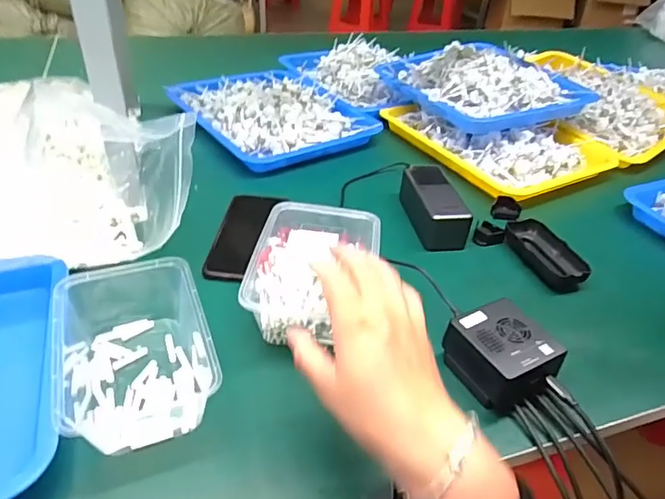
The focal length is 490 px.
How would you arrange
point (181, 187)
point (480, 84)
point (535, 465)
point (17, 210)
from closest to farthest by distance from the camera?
point (535, 465), point (181, 187), point (17, 210), point (480, 84)

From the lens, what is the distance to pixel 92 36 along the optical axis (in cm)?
49.6

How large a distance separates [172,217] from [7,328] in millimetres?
236

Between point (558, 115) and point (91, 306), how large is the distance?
0.724 meters

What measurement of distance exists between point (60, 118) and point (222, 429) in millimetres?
454

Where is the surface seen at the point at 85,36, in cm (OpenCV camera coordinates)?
(-24.7, -21.3, 49.4)

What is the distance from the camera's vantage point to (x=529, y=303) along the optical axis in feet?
1.868

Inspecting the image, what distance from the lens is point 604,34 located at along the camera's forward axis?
160.4 cm

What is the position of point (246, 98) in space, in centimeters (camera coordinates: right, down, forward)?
(-13.7, -24.0, 78.9)

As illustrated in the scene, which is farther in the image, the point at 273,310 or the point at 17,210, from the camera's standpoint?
the point at 17,210

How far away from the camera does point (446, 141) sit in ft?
2.587

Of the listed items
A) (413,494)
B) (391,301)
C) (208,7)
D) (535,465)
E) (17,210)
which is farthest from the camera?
(208,7)

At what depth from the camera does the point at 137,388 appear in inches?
16.30

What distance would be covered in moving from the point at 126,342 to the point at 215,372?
0.139 metres

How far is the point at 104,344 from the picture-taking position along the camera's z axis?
44.7 centimetres

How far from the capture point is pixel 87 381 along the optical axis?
0.422 m

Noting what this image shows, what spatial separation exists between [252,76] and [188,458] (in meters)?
0.664

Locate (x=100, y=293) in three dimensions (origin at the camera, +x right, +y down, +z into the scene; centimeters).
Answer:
(-25.6, 4.9, 54.4)

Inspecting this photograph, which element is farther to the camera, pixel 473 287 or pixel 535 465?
pixel 473 287

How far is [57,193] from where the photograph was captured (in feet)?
1.951

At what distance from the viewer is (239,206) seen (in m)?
0.640

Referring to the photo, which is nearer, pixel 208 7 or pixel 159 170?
pixel 159 170

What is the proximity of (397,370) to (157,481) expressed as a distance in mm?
209
